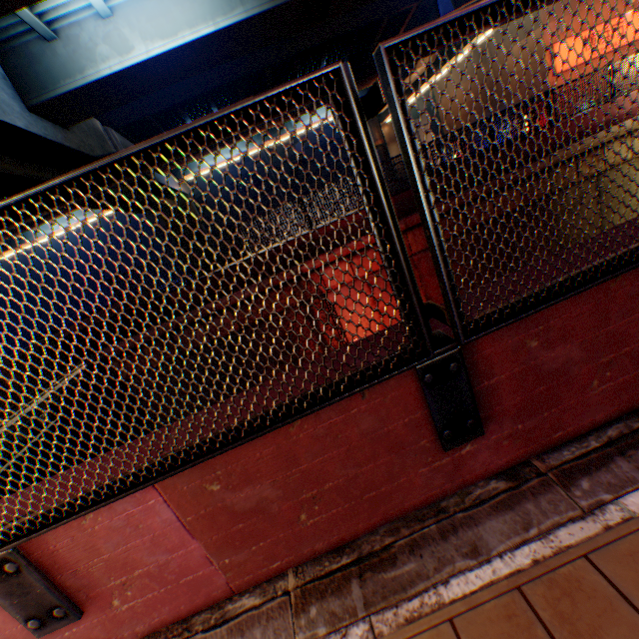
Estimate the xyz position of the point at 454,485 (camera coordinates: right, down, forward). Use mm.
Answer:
(820, 1007, 1936)

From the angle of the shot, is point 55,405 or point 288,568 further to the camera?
point 55,405

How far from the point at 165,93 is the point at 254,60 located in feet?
16.2

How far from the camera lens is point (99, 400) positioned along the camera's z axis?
1223cm

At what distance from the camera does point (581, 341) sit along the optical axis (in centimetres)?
178

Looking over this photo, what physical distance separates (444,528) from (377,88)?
7.10 ft

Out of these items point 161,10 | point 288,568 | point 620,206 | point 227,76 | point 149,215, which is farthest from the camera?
point 149,215

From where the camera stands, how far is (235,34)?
10562mm

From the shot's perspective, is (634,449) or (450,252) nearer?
(634,449)

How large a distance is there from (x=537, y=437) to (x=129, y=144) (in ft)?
74.8

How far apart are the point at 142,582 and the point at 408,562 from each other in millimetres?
1480

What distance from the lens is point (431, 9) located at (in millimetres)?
16688

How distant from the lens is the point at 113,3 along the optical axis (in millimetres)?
9445

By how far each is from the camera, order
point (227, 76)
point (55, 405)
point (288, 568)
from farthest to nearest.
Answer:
point (227, 76) > point (55, 405) > point (288, 568)

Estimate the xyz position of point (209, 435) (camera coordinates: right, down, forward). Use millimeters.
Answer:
(-481, 507, 1394)

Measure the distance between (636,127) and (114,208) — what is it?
723 inches

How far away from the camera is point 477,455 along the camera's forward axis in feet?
6.23

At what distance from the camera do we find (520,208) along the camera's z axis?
1262 cm

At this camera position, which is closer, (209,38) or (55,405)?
(209,38)

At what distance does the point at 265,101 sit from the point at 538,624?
7.59ft

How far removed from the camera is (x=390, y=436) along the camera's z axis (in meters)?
1.76

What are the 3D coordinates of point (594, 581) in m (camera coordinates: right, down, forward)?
(1.20, 1.14, 1.39)

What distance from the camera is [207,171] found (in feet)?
87.2
